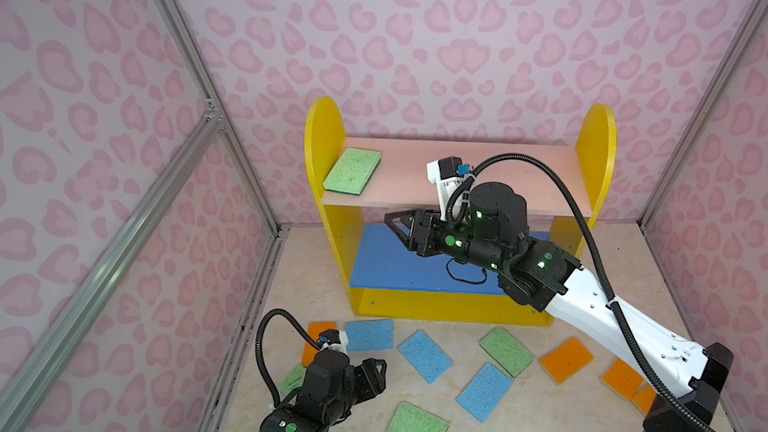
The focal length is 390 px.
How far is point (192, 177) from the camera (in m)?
0.89
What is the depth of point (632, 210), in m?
1.24
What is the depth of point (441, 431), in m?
0.82
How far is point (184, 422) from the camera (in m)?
0.85
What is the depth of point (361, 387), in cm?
71.1
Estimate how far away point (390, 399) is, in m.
0.88
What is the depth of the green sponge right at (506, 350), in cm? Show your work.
Edges: (488, 332), (525, 369)
Physical size ~ 12.2 cm
Size in pixels = sqrt((525 - 488)**2 + (369 - 332)**2) = 52 px
Depth = focal length * physical size / size in pixels = 390 * 12.2 / 52 = 91.5 cm
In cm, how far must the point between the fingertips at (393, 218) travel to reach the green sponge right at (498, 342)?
46.8
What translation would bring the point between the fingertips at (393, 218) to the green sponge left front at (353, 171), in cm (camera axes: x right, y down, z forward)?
-8.6, -9.7, 9.0
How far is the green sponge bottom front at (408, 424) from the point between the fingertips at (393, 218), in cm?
46.3
